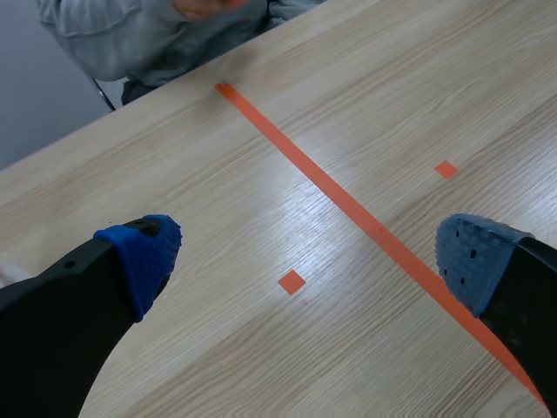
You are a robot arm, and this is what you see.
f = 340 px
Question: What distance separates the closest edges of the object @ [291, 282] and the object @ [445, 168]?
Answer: 0.197 m

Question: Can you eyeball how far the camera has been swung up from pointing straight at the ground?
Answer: 34°

